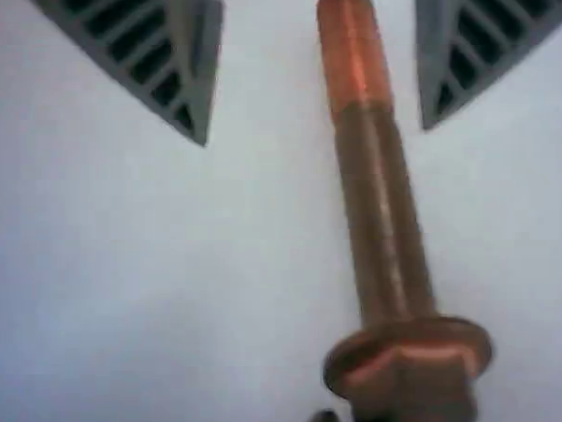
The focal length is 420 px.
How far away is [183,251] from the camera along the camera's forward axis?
0.540 ft

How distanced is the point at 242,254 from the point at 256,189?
2.9 centimetres

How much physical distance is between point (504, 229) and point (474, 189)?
2.1 cm

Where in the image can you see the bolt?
(378, 220)

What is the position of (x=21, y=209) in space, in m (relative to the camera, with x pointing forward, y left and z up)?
(0.156, 0.097, 0.001)

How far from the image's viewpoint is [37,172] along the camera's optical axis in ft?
0.489

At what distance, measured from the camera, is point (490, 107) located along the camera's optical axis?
5.24 inches

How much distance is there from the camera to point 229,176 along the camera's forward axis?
0.485ft

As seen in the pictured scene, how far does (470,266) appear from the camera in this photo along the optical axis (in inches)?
6.42

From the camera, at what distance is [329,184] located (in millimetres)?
148

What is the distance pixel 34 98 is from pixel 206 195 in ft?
0.209

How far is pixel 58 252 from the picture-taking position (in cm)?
16.6

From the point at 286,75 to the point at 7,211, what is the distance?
4.55 inches

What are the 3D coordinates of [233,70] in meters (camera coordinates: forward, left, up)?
(0.130, 0.015, 0.043)

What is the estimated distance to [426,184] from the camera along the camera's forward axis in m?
0.147
